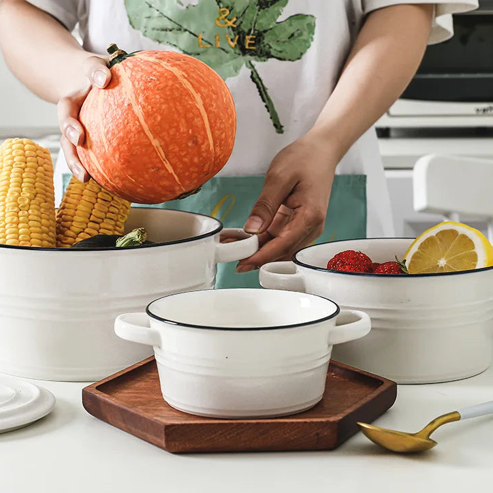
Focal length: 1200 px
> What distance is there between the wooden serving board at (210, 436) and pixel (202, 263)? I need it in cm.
~18.3cm
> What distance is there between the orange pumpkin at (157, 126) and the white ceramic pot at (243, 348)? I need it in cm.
~20.9cm
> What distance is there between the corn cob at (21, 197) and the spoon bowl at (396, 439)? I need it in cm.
~35.5cm
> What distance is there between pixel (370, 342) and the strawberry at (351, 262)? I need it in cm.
~6.4cm
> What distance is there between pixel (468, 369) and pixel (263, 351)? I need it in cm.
~20.6cm
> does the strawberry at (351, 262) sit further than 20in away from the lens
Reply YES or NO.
YES
